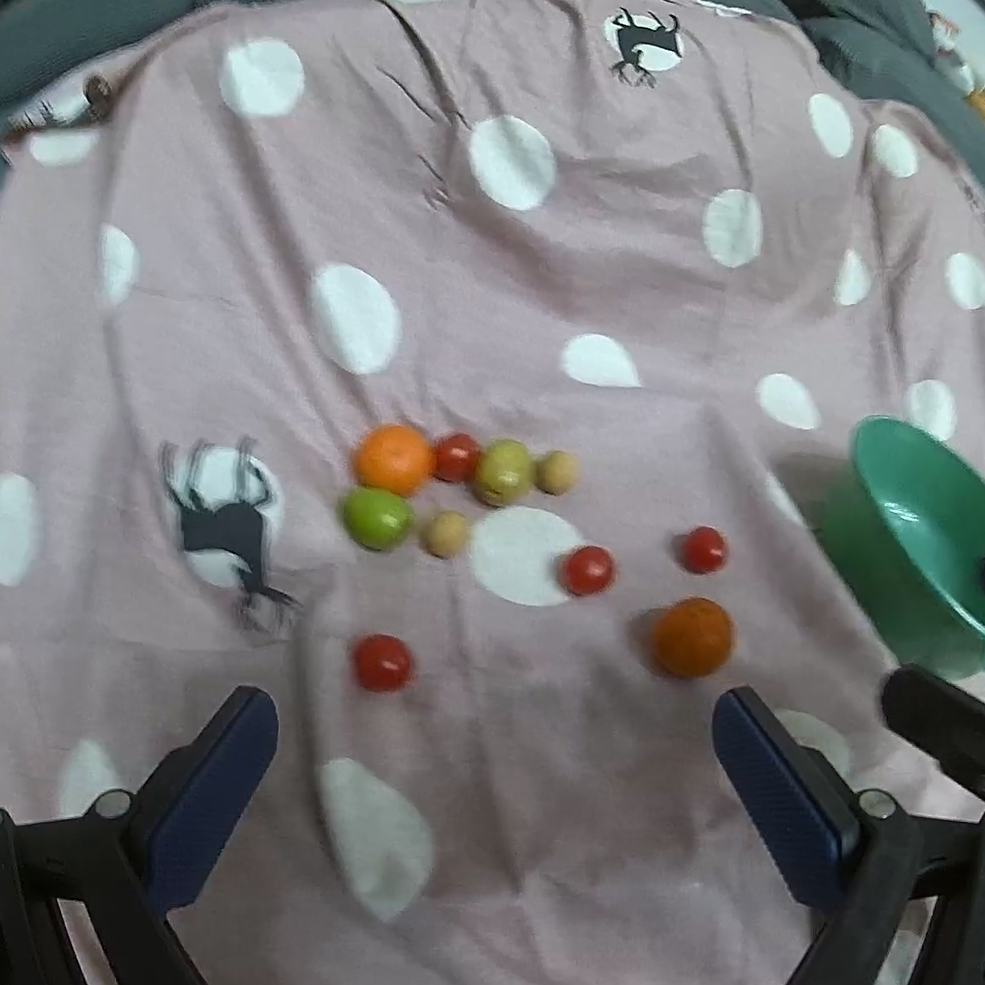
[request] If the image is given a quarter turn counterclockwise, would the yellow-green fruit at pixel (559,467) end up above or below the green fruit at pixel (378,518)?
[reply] Above
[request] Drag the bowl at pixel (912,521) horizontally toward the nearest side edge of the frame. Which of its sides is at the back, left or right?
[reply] Left
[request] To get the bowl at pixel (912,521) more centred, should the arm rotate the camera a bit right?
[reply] Yes
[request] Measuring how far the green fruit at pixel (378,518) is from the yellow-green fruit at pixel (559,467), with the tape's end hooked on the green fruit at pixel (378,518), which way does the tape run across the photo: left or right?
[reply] Right
